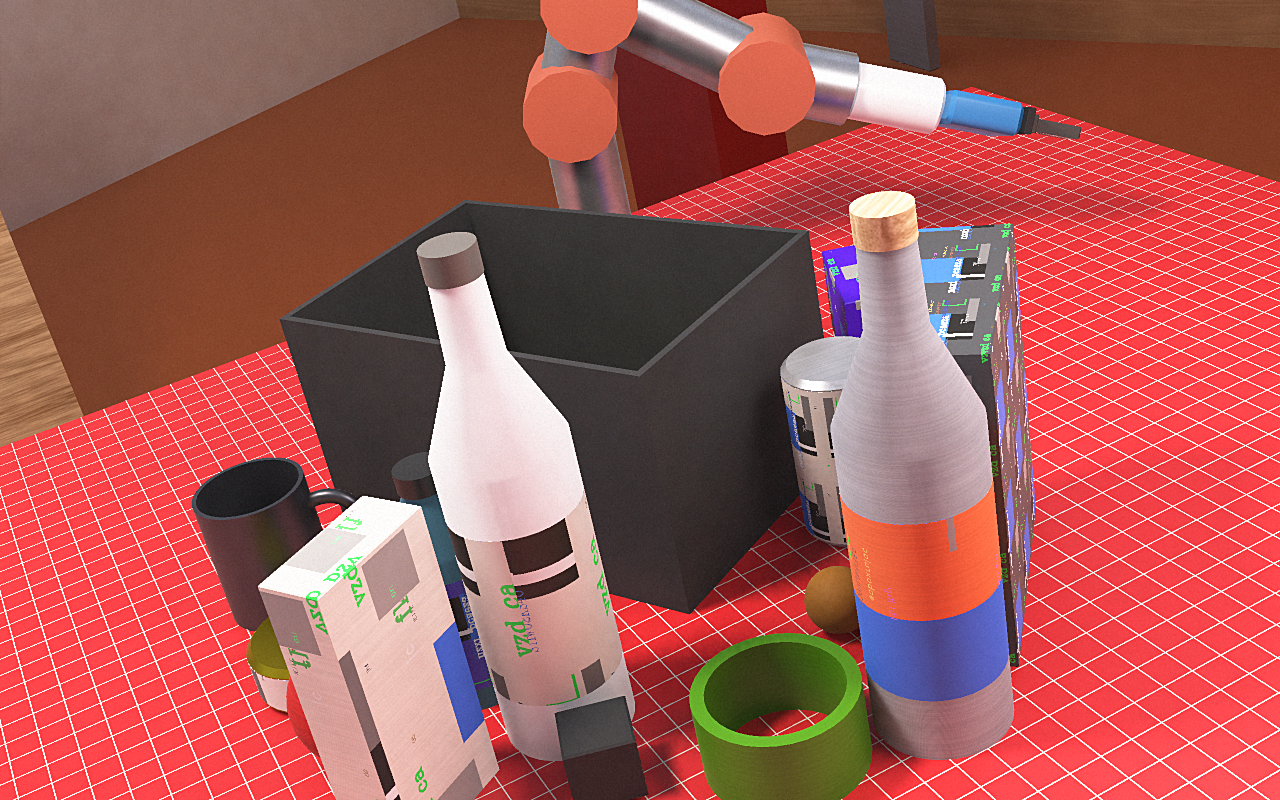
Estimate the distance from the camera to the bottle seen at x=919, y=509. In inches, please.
30.0
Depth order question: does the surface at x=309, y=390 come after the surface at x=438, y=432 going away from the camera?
yes
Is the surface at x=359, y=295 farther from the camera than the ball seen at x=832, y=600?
yes
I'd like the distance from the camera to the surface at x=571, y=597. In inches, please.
33.4
